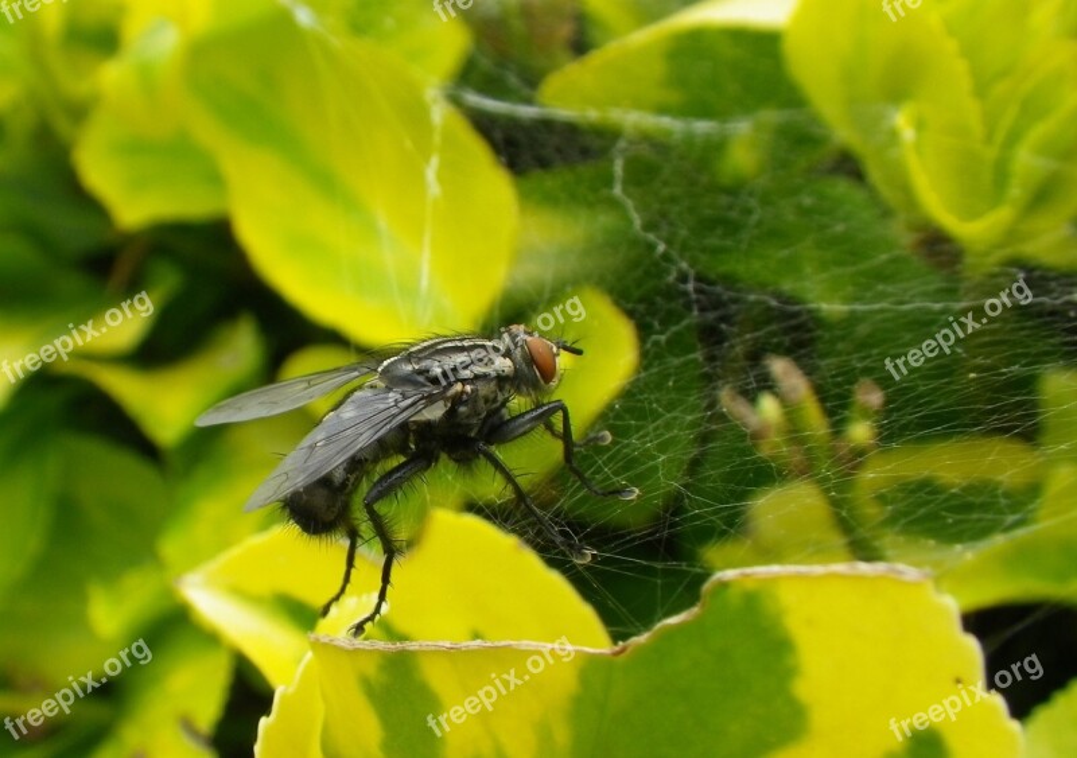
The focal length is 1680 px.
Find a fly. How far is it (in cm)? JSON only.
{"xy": [409, 430], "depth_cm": 5.7}
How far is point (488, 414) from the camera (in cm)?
5.7
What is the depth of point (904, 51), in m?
0.058
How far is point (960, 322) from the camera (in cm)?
5.6
